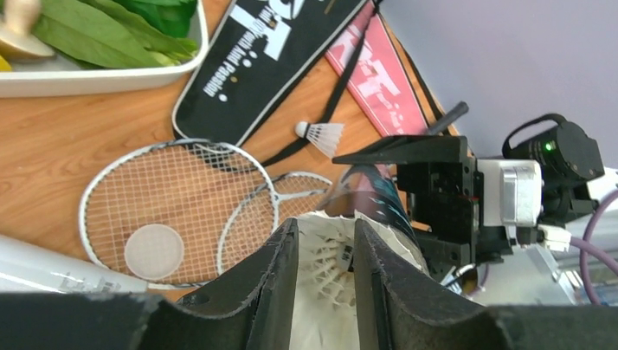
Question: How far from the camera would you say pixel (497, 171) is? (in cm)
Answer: Approximately 30.2 cm

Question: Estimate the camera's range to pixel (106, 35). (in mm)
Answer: Approximately 467 mm

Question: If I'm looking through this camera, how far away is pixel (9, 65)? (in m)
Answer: Approximately 0.442 m

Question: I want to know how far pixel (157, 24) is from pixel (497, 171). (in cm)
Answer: Approximately 43.7 cm

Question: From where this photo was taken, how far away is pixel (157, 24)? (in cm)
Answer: Approximately 48.7 cm

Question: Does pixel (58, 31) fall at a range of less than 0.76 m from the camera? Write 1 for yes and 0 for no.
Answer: 1

